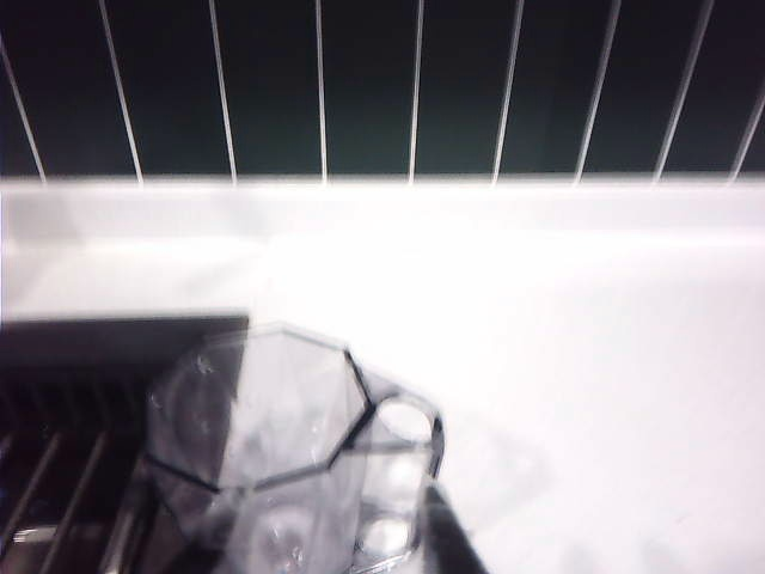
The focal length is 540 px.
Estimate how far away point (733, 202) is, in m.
0.516
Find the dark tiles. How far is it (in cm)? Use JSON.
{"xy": [359, 84], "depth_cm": 43.9}
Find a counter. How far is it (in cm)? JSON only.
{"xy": [574, 360], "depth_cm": 36.9}
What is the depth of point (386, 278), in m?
0.452
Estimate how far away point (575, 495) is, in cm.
27.8
